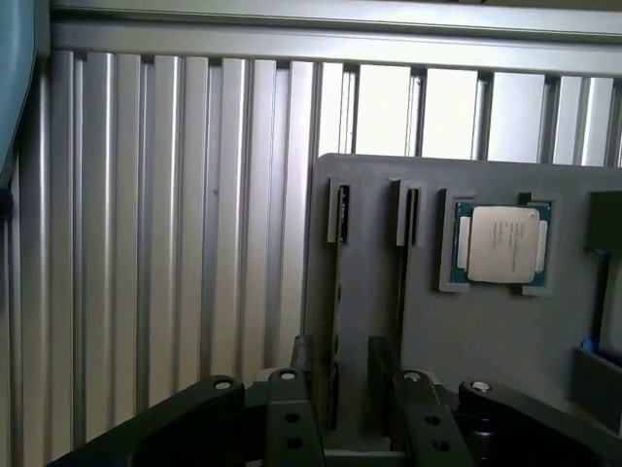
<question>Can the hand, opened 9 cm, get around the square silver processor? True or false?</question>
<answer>True</answer>
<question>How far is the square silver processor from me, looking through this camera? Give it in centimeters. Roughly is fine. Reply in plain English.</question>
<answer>The square silver processor has a depth from the camera of 21 cm.</answer>
